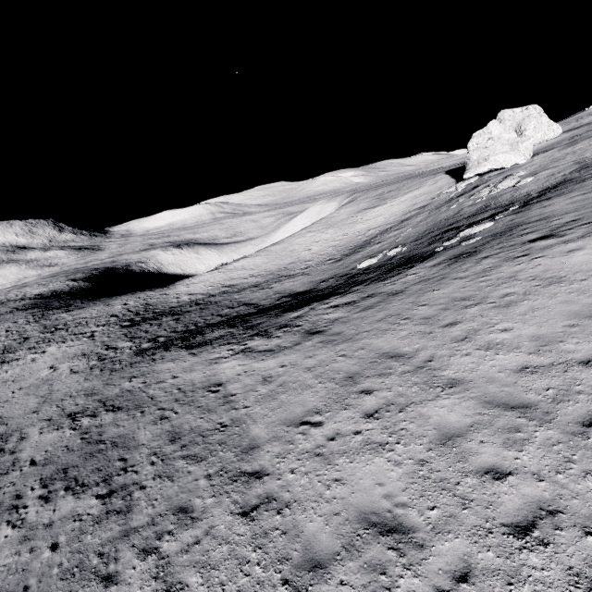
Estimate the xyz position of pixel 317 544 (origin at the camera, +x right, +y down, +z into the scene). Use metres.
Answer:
(0.46, 5.28, 6.29)

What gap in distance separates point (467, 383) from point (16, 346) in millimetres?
49657

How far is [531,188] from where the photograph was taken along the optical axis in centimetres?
2384

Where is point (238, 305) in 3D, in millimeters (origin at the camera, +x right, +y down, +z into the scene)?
(-6299, 1058, 32250)

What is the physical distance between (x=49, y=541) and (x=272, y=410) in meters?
7.59

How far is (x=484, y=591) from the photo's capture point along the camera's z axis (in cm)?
471

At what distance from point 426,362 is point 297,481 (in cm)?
553

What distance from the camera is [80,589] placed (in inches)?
286

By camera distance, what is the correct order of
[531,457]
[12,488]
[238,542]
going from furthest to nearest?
[12,488] → [238,542] → [531,457]

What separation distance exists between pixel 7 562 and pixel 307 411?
9.80m

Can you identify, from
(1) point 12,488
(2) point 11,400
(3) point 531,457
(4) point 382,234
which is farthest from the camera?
(4) point 382,234

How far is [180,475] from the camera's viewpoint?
9664mm

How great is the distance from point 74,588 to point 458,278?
16914 millimetres

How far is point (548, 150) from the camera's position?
35.2m

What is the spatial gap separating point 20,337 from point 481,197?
59.4 metres

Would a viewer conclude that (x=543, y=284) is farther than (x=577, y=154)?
No

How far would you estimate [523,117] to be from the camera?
4219cm

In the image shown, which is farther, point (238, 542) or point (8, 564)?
point (8, 564)

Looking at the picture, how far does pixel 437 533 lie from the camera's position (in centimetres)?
563

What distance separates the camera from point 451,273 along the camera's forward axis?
1503 centimetres

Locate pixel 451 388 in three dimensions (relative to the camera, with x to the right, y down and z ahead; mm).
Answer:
(4492, 2653, 8531)

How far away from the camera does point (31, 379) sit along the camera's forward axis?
2561 centimetres

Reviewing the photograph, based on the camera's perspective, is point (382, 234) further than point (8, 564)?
Yes
